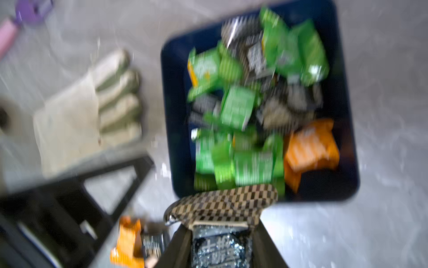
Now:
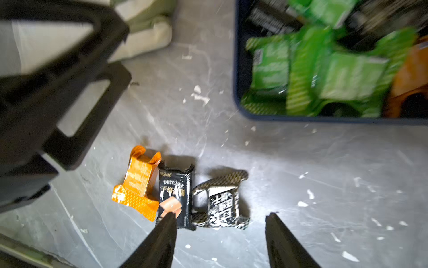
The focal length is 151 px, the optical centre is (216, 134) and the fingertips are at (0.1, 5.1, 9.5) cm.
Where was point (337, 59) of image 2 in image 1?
[238, 156]
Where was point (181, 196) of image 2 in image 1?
[158, 254]
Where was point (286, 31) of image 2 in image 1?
[214, 128]
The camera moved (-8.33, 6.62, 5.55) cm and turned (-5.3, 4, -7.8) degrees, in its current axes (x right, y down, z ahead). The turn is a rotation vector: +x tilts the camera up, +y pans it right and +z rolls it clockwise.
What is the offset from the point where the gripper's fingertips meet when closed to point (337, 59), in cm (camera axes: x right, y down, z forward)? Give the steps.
Same point in image 1: (238, 156)
Lens distortion: small
With the camera's turn undone = (238, 156) rotated by (5.3, -4, 7.8) degrees = (225, 144)
Parallax in x = 225 - 337 = -112 px
Pixels from centre = 225 - 216 = 9 px
Depth = (focal length * move right - pixels from centre * move ahead) / parallax = (151 * (-8.33) - 9 * 5.55) / (-112) = (-1257.83 - 49.95) / (-112) = -1307.78 / (-112) = 11.7 cm
Right of the camera: about 9.5 cm
Down from the camera: about -5.4 cm
From the fingertips = (right, down, depth) - fingertips = (9.5, -5.4, 11.7) - (0.1, 5.1, 9.5) = (9.4, -10.5, 2.2) cm
Between the fingers? no
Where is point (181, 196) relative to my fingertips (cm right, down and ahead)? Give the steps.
Same point in image 1: (158, 254)
Lens distortion: small
With the camera's turn undone = (158, 254) rotated by (5.3, -4, 7.8) degrees = (135, 227)
Parallax in x = 135 - 181 = -46 px
Pixels from centre = 135 - 216 = -81 px
Depth = (focal length * move right - pixels from centre * move ahead) / parallax = (151 * (-8.33) - (-81) * 5.55) / (-46) = (-1257.83 - (-449.55)) / (-46) = -808.28 / (-46) = 17.6 cm
Right of the camera: about -4.0 cm
Down from the camera: about 6.7 cm
From the fingertips = (right, down, depth) - fingertips = (-4.0, 6.7, 17.6) - (0.1, 5.1, 9.5) = (-4.1, 1.6, 8.1) cm
Between the fingers? no
